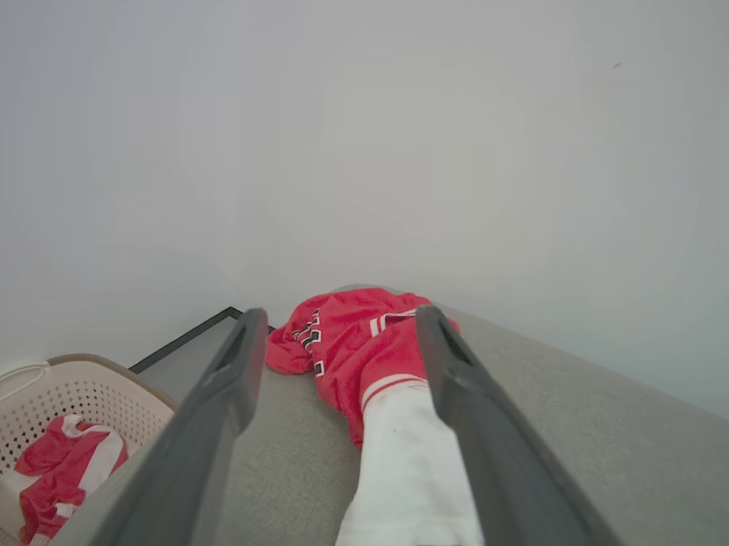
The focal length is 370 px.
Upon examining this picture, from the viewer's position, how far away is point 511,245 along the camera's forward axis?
0.597 m

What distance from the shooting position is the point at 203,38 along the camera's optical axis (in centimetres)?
61.7

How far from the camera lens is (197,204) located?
746mm

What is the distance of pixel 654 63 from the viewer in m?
0.454

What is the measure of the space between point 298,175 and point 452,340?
26.03 inches

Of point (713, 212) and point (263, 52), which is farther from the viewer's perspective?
point (263, 52)

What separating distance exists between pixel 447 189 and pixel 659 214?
0.935ft

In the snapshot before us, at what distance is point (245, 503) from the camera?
0.830 ft

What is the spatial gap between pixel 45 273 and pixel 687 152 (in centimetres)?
91.6

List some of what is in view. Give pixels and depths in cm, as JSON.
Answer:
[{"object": "basket", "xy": [33, 409], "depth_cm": 53.6}]

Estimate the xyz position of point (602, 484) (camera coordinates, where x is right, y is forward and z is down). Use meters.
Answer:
(0.194, 0.312, 0.173)

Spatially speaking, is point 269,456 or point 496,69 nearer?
point 269,456

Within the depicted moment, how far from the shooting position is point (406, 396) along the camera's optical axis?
0.265 meters

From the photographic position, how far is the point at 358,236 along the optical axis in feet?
2.274

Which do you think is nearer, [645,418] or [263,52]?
[645,418]

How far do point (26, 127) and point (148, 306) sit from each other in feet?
1.258

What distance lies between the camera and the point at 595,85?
485 millimetres

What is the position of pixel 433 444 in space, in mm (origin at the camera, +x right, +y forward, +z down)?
(46, 257, 116)
